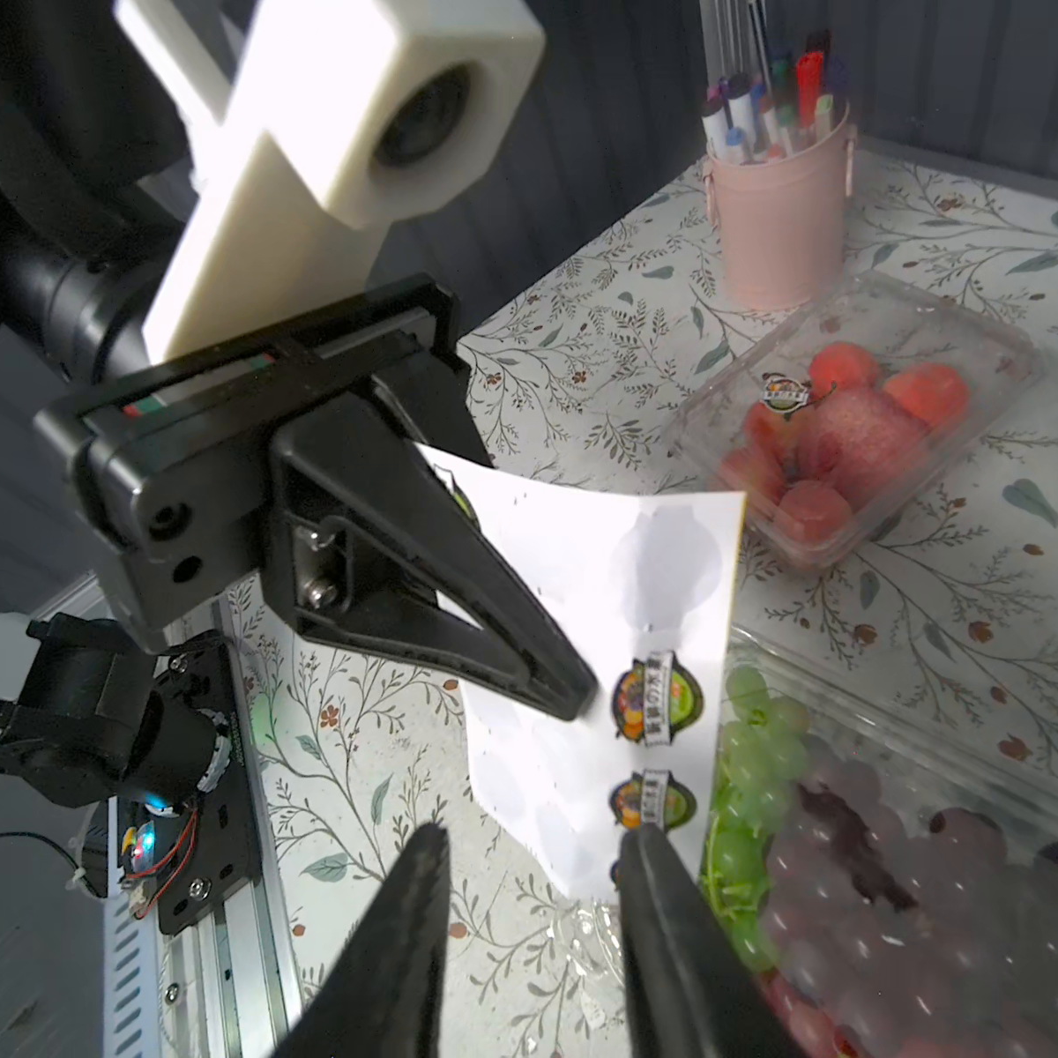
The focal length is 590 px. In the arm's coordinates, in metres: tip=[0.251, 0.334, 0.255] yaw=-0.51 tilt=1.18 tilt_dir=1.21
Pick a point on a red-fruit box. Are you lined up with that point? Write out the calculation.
Red-fruit box: pixel (877, 383)
Going straight down, the gripper lands at: (719, 980)
Error right in the picture ≈ 0.151 m
Error up in the picture ≈ 0.276 m
Picture right, in the arm's axes = (cos(yaw), sin(yaw)) = (cos(-0.51), sin(-0.51)) = (0.873, -0.488)
Picture up, in the arm's axes = (-sin(yaw), cos(yaw)) = (0.488, 0.873)
Move = error right × picture right + error up × picture up = 0.151 × (0.873, -0.488) + 0.276 × (0.488, 0.873) = (0.267, 0.167) m
Target = tip + move = (0.251, 0.334) + (0.267, 0.167) = (0.518, 0.501) m
Distance to move = √(0.267² + 0.167²) = 0.315 m
Lined up (within 0.02 m)? 0.315 ≥ 0.02, so no
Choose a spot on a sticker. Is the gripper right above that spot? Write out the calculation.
Sticker: pixel (659, 699)
Going straight down, the gripper lands at: (719, 980)
Error right in the picture ≈ 0.020 m, ignoring height (the point only appears left of the landing spot because of the viewpoint)
Error up in the picture ≈ 0.025 m
Picture right, in the arm's axes = (cos(yaw), sin(yaw)) = (cos(-0.51), sin(-0.51)) = (0.873, -0.488)
Picture up, in the arm's axes = (-sin(yaw), cos(yaw)) = (0.488, 0.873)
Move = error right × picture right + error up × picture up = 0.020 × (0.873, -0.488) + 0.025 × (0.488, 0.873) = (0.030, 0.012) m
Target = tip + move = (0.251, 0.334) + (0.030, 0.012) = (0.281, 0.346) m
Distance to move = √(0.030² + 0.012²) = 0.032 m
Lined up (within 0.02 m)? 0.032 ≥ 0.02, so no
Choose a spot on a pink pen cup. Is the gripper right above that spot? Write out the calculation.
Pink pen cup: pixel (777, 204)
Going straight down, the gripper lands at: (719, 980)
Error right in the picture ≈ 0.124 m
Error up in the picture ≈ 0.411 m
Picture right, in the arm's axes = (cos(yaw), sin(yaw)) = (cos(-0.51), sin(-0.51)) = (0.873, -0.488)
Picture up, in the arm's axes = (-sin(yaw), cos(yaw)) = (0.488, 0.873)
Move = error right × picture right + error up × picture up = 0.124 × (0.873, -0.488) + 0.411 × (0.488, 0.873) = (0.309, 0.298) m
Target = tip + move = (0.251, 0.334) + (0.309, 0.298) = (0.560, 0.632) m
Distance to move = √(0.309² + 0.298²) = 0.429 m
Lined up (within 0.02 m)? 0.429 ≥ 0.02, so no
